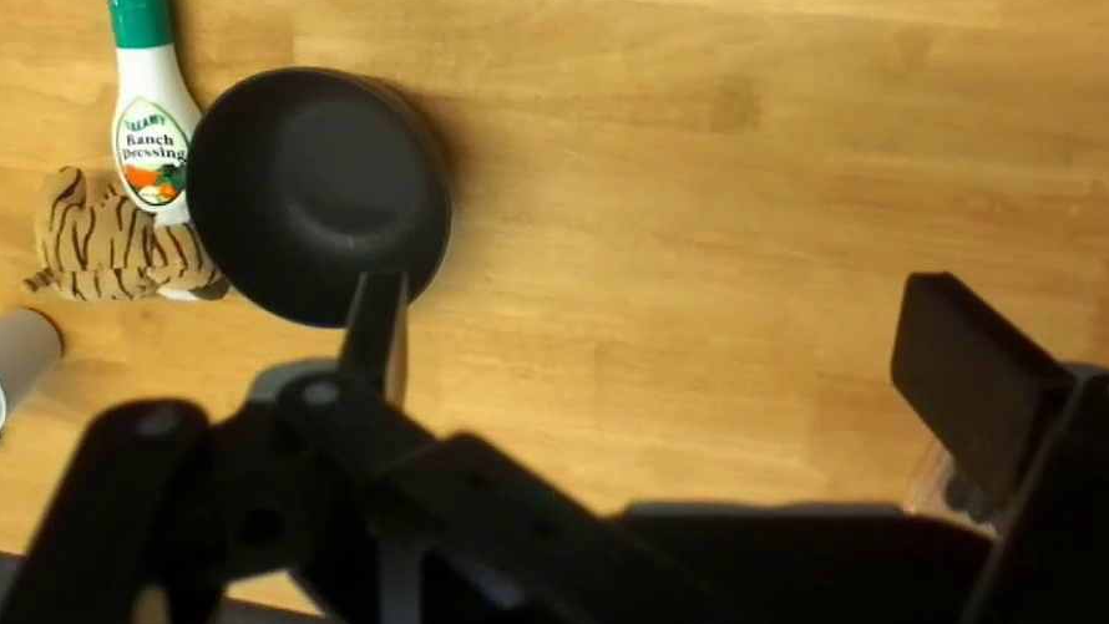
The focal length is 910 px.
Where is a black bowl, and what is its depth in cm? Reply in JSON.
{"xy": [317, 172], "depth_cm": 61.8}
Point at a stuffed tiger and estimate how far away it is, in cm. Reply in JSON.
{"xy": [111, 255], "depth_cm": 59.4}
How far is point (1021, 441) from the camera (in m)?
0.13
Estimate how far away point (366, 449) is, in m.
0.10
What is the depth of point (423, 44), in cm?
57.9
